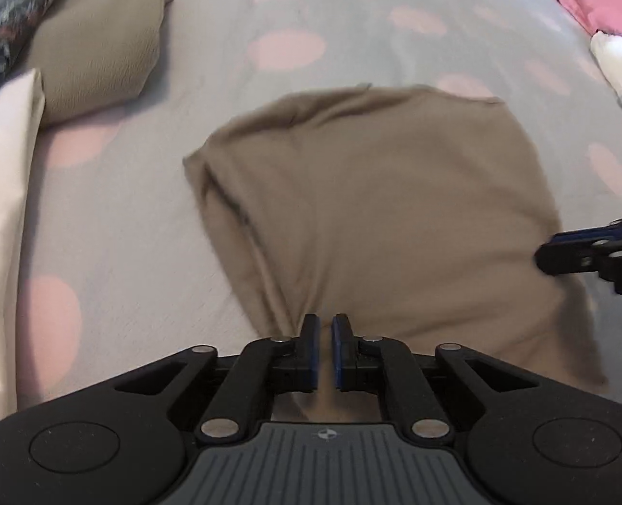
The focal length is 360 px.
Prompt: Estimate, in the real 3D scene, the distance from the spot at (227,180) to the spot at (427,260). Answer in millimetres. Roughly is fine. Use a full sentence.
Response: Measured point to point, the spot at (227,180) and the spot at (427,260) are 117mm apart.

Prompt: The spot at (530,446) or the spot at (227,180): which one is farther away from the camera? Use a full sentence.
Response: Of the spot at (530,446) and the spot at (227,180), the camera is farther from the spot at (227,180).

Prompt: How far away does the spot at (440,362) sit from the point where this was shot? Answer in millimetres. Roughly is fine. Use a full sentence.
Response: Seen from the camera, the spot at (440,362) lies at a depth of 91mm.

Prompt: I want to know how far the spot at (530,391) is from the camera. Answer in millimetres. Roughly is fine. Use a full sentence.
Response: In camera coordinates, the spot at (530,391) has a depth of 64mm.

